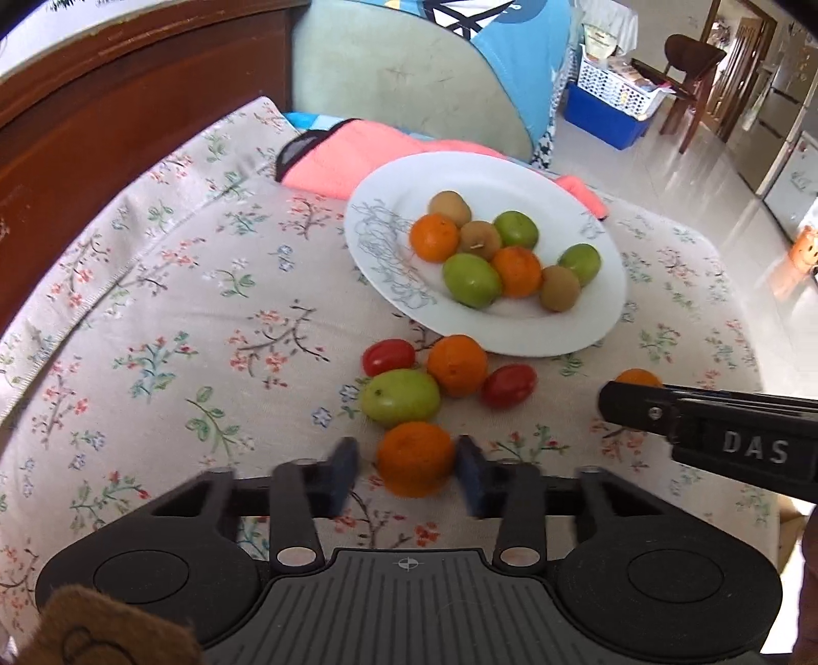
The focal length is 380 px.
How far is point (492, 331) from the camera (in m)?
0.205
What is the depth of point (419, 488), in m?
0.148
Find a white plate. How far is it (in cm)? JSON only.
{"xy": [384, 206], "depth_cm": 25.2}
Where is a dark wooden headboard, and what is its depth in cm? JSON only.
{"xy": [163, 79], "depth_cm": 20.5}
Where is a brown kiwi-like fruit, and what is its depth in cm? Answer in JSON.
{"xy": [481, 239], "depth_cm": 22.3}
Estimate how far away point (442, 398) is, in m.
0.189
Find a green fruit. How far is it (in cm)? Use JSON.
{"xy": [399, 396], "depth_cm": 16.4}
